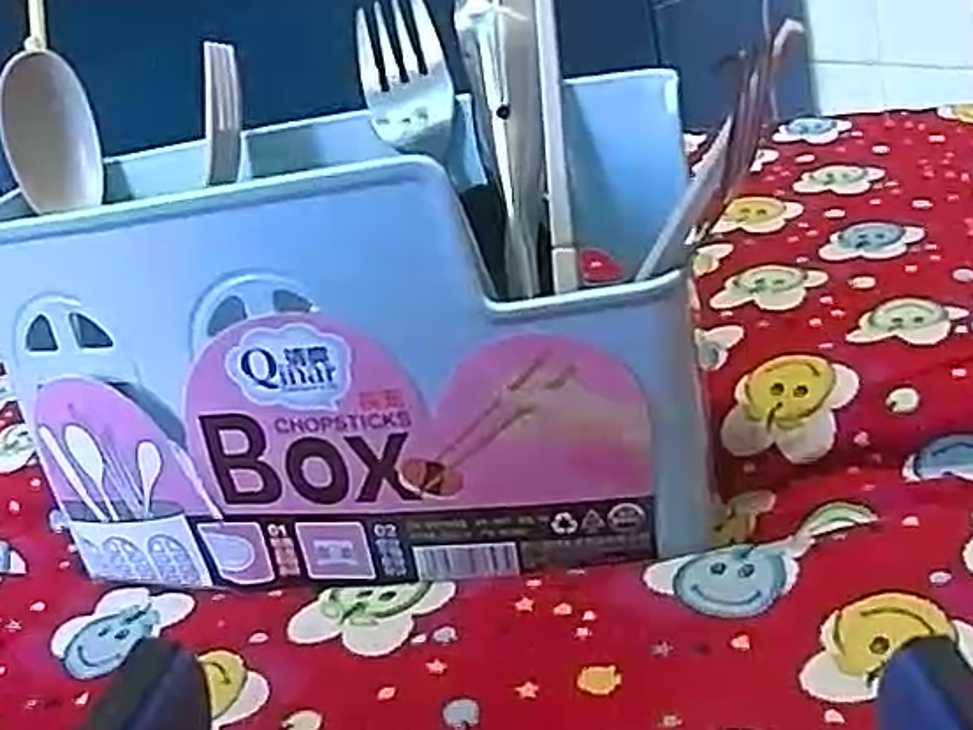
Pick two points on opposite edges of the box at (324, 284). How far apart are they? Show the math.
Real size ≈ 12.6 cm
Opposite edges: (304, 122), (361, 583)
Apparent size = sqrt((361 - 304)^2 + (583 - 122)^2) = 465 px
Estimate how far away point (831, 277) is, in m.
0.369
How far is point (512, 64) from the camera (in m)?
0.274
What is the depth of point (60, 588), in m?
0.294
